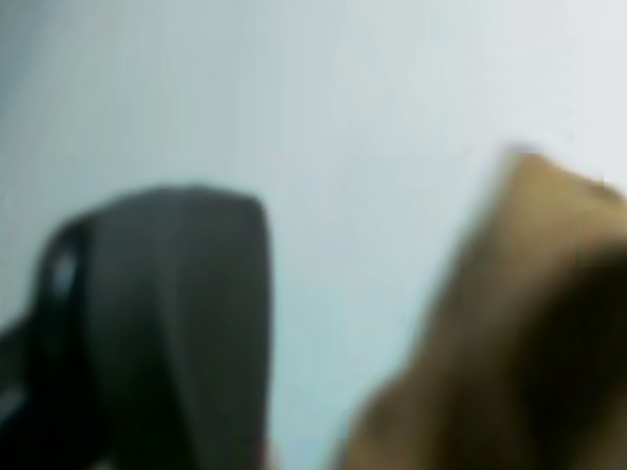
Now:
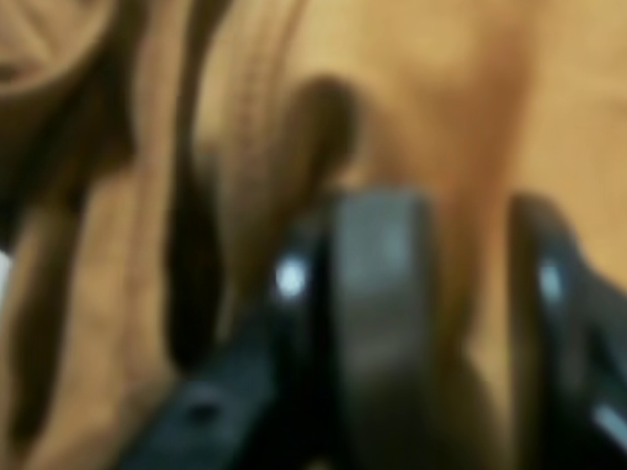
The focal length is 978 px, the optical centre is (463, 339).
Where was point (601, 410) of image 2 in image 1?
on the gripper
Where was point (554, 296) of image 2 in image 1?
on the gripper
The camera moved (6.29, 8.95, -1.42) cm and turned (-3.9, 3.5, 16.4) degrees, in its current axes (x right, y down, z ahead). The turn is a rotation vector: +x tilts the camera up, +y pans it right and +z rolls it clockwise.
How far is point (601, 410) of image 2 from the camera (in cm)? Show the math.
In image 1: it moves with the camera, so can't triangulate
Depth by eye ≈ 8.8 cm
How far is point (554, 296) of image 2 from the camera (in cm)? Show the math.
In image 1: it moves with the camera, so can't triangulate
Depth by eye ≈ 9.5 cm
